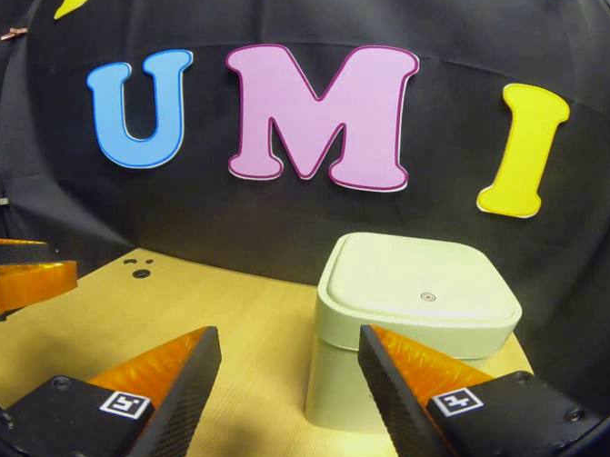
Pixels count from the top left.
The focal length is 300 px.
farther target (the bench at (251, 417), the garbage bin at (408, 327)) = the bench
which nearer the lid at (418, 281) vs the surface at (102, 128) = the lid at (418, 281)
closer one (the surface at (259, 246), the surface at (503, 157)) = the surface at (503, 157)
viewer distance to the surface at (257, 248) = 27.3 inches
